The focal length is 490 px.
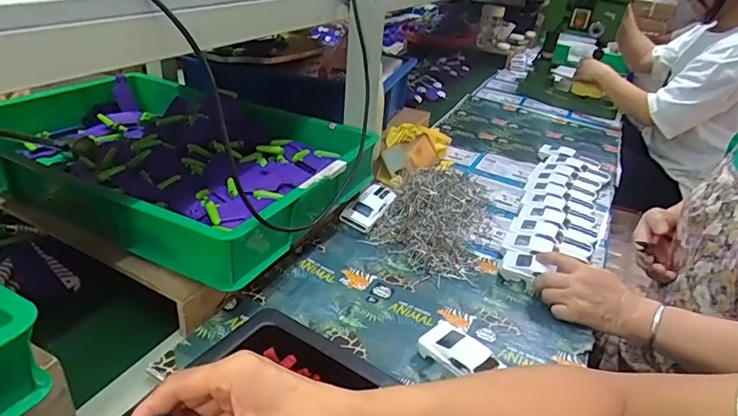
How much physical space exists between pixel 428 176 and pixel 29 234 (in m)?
0.579

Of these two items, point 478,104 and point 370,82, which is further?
point 478,104

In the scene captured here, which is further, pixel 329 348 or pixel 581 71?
pixel 581 71

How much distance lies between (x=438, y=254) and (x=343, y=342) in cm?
21.8

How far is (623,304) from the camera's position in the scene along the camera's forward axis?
0.597 meters

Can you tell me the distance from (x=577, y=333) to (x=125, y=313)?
1.905 ft

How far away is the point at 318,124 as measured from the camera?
806mm

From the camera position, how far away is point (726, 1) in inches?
43.61

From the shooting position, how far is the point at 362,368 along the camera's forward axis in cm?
42.2

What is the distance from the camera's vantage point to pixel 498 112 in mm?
1343

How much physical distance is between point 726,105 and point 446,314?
98.6 centimetres

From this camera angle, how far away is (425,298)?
2.133ft

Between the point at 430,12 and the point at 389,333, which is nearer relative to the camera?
the point at 389,333

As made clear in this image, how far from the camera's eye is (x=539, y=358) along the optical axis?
575 mm

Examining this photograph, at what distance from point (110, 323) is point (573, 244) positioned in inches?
26.67

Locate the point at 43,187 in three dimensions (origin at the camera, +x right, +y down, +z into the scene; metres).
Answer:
(-0.402, -0.025, 0.599)

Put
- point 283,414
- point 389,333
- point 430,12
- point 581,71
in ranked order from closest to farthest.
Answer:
point 283,414 < point 389,333 < point 581,71 < point 430,12

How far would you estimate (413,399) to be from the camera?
317mm

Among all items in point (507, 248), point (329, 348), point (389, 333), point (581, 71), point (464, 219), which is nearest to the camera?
point (329, 348)

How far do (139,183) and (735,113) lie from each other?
1314 millimetres

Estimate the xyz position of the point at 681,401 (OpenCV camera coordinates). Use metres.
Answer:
(0.211, 0.130, 0.328)

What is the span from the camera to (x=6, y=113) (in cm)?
83.4

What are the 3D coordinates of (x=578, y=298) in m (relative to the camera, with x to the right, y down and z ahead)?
(0.264, 0.114, 0.612)
